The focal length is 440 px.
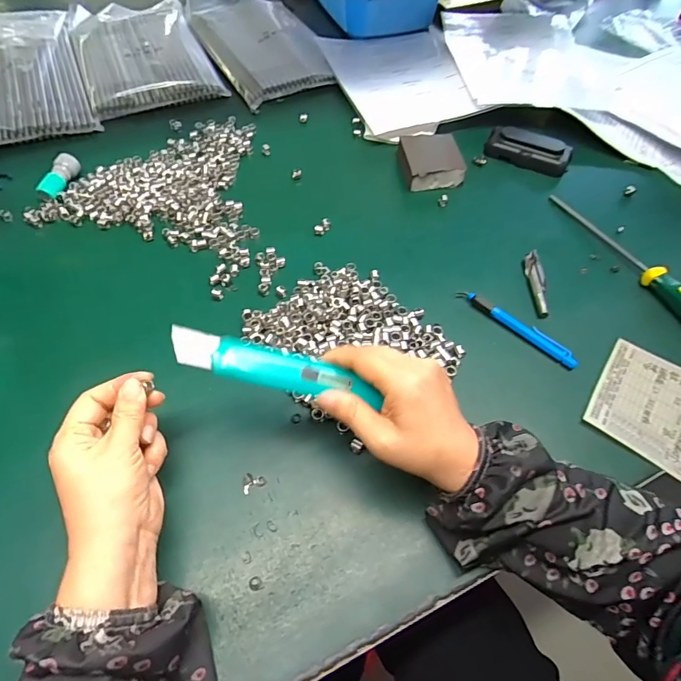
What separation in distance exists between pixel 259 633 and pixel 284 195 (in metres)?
0.45

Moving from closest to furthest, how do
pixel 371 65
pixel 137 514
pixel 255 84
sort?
pixel 137 514
pixel 255 84
pixel 371 65

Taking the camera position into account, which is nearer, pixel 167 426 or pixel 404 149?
pixel 167 426

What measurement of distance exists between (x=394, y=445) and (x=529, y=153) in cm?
48.5

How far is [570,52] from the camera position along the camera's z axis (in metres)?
0.86

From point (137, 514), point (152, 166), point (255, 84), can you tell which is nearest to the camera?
point (137, 514)

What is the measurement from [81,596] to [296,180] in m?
0.47

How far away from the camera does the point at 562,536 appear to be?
0.28m

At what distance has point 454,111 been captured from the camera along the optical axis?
2.014ft

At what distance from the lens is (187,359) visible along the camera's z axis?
29.4 cm

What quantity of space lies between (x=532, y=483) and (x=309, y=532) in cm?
16.0

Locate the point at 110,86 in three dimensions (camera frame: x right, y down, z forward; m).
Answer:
(-0.328, -0.362, 0.624)

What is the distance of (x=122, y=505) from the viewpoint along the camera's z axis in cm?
26.1

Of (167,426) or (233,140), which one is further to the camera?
(233,140)

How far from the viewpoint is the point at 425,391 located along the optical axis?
276 millimetres

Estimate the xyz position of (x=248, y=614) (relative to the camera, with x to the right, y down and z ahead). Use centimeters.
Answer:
(-6.2, 18.5, 29.5)

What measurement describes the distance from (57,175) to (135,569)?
0.46 m

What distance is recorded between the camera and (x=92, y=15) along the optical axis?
2.436ft

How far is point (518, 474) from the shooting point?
0.900 ft

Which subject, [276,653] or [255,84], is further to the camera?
[255,84]

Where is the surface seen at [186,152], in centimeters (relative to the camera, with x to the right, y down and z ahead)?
(-19.7, -24.1, 56.2)

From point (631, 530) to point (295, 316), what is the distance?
0.30 meters

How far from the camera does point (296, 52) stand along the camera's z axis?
0.69 meters
